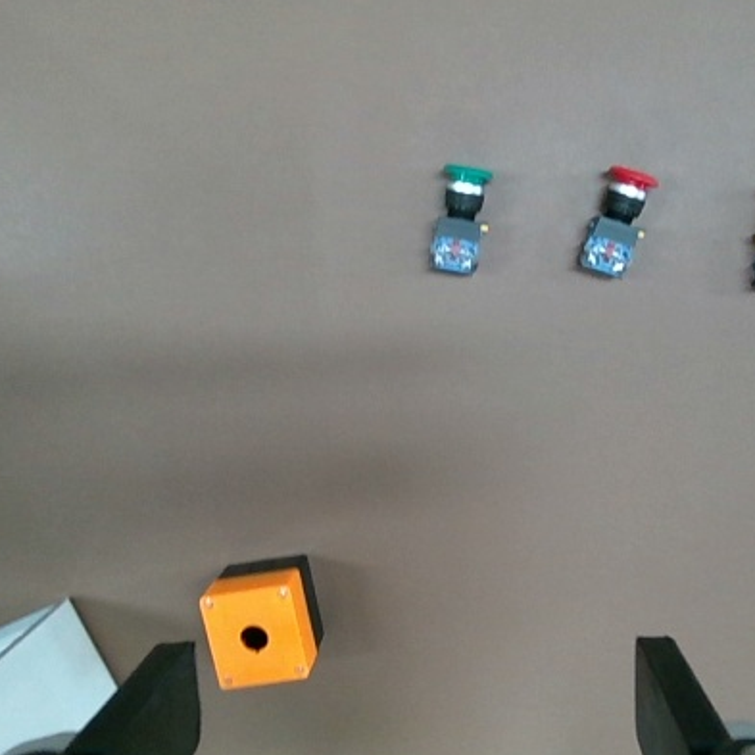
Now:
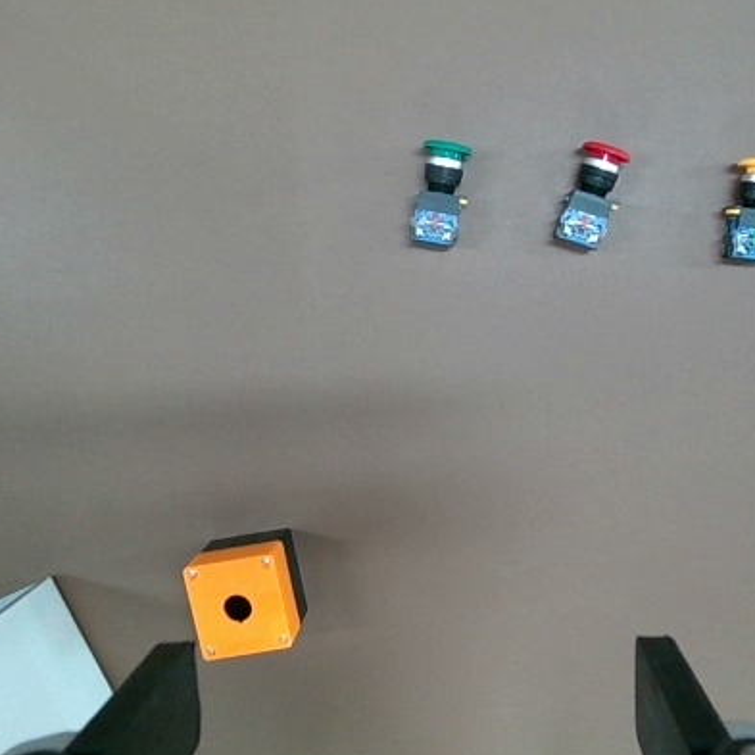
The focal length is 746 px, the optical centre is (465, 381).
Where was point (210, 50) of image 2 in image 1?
[225, 69]
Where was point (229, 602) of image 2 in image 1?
[246, 632]
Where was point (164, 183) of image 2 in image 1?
[178, 206]
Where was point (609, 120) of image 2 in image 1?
[636, 142]
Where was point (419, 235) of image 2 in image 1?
[439, 262]
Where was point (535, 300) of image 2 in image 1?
[556, 328]
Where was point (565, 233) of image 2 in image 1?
[590, 261]
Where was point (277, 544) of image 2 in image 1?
[294, 573]
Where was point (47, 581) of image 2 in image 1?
[65, 603]
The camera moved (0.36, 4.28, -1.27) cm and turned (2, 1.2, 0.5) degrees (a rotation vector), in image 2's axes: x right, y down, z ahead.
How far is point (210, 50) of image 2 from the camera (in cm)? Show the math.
Same point in image 1: (225, 69)
Lens distortion: small
With the camera's turn undone = (225, 69) rotated by (-2, -1.2, -0.5) degrees = (209, 99)
Disparity in y = 99 - 50 = 49 px
Pixels from centre = 99 - 381 = -282 px
Depth = (focal length · move down - pixels from centre · move ahead) / disparity = (746 · 4.28 - (-282) · (-1.27)) / 49 = (3192.88 - 358.14) / 49 = 2834.74 / 49 = 57.9 cm
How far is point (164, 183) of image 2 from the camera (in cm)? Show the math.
Same point in image 1: (178, 206)
Lens distortion: small
With the camera's turn undone = (178, 206) rotated by (-2, -1.2, -0.5) degrees = (161, 234)
Disparity in y = 234 - 183 = 51 px
Pixels from centre = 234 - 381 = -147 px
Depth = (focal length · move down - pixels from centre · move ahead) / disparity = (746 · 4.28 - (-147) · (-1.27)) / 51 = (3192.88 - 186.69) / 51 = 3006.19 / 51 = 58.9 cm
